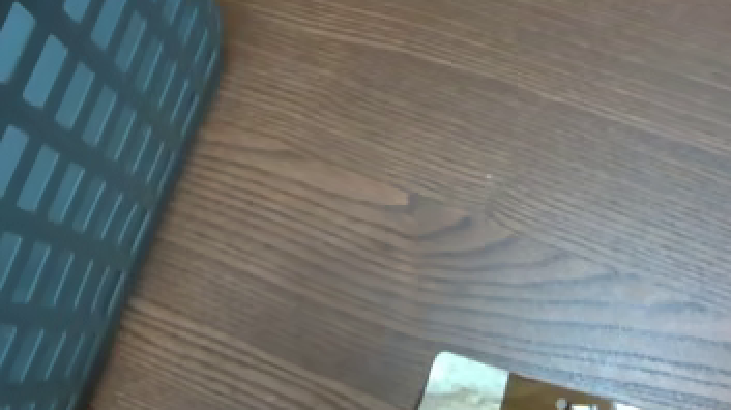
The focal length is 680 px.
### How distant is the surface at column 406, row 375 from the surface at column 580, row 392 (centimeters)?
About 10.1 cm

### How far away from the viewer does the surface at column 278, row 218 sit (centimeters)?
About 42.4 cm

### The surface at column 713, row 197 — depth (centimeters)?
About 39.9 cm

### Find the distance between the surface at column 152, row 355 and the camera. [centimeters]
About 41.2 cm

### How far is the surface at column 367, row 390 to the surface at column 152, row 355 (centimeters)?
About 13.5 cm

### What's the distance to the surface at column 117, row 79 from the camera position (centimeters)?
About 30.6 cm

